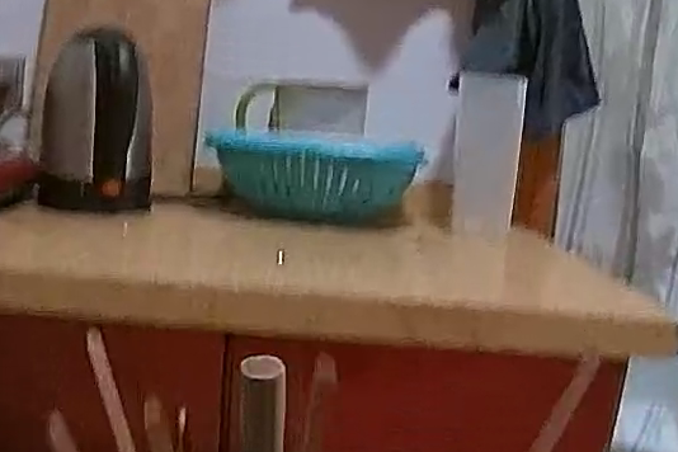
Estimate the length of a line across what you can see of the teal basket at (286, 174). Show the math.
True size ≈ 23.5 cm
Edges: (222, 169), (410, 185)
Size in pixels = sqrt((410 - 222)^2 + (185 - 169)^2) = 189 px
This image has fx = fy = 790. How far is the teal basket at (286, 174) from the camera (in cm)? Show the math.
Depth = focal length * true size / size in pixels = 790 * 23.5 / 189 = 98.2 cm
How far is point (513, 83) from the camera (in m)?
0.919
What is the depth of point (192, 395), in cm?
68.8
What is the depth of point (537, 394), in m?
0.677
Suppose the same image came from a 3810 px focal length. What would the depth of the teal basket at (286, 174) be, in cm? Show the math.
Depth = focal length * true size / size in pixels = 3810 * 23.5 / 189 = 473.7 cm
